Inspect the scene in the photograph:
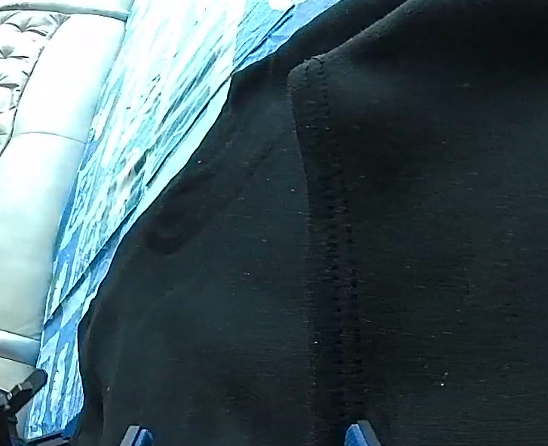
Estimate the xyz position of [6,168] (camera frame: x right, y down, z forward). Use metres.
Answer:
(-0.748, -0.188, 1.157)

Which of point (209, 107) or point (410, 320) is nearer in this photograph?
point (410, 320)

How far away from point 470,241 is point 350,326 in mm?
42

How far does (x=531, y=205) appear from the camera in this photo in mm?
89

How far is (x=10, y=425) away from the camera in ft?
1.13

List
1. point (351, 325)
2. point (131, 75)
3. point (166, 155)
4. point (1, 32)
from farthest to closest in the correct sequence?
1. point (1, 32)
2. point (131, 75)
3. point (166, 155)
4. point (351, 325)

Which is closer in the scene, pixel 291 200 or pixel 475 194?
pixel 475 194

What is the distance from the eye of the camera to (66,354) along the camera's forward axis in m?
0.64

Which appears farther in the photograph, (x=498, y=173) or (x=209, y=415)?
(x=209, y=415)

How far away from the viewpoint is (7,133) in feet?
3.99

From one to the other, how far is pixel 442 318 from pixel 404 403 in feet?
0.08

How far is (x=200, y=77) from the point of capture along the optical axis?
1.389ft

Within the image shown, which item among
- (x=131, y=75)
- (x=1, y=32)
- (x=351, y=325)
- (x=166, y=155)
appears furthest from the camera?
(x=1, y=32)

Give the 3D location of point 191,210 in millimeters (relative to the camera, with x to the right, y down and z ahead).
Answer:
(-49, -8, 271)

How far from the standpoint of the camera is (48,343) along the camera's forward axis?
2.825 feet

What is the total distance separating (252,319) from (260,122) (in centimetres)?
10.2

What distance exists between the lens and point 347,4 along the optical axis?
0.17 m

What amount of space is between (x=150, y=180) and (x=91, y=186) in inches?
21.35

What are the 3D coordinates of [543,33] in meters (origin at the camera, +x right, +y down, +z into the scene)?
(0.060, -0.046, 0.086)

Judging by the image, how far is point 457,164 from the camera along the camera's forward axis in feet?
0.36

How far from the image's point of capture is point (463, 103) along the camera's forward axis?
0.361ft

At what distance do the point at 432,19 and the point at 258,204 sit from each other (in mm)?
114

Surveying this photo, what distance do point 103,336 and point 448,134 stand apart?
0.987ft
